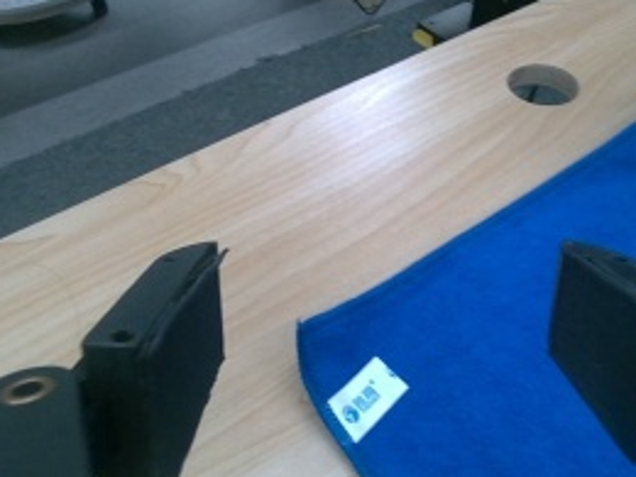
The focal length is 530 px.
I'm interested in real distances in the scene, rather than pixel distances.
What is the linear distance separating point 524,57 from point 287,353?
29.2 centimetres

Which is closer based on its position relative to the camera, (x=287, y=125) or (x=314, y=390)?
(x=314, y=390)

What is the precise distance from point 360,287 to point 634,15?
34.4 centimetres

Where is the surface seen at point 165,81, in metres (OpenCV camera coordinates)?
(-0.404, -0.414, 1.420)

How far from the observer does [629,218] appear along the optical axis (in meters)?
0.29

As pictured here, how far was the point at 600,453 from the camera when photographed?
21.3cm

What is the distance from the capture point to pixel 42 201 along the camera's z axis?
1.17 m

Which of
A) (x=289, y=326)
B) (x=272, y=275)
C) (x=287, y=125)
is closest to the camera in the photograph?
(x=289, y=326)

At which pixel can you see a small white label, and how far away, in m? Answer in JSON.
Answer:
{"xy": [368, 397], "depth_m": 0.233}

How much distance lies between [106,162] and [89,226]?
3.267ft

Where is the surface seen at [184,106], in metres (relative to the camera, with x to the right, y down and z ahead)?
(-0.335, -0.332, 1.347)

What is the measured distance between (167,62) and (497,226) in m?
1.38

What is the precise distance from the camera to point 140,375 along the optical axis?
0.07 meters

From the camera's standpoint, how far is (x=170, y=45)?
5.028ft

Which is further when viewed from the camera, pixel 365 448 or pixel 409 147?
pixel 409 147

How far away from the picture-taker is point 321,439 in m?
0.23

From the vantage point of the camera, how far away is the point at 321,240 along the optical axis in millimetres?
299

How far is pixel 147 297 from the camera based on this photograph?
0.08 metres
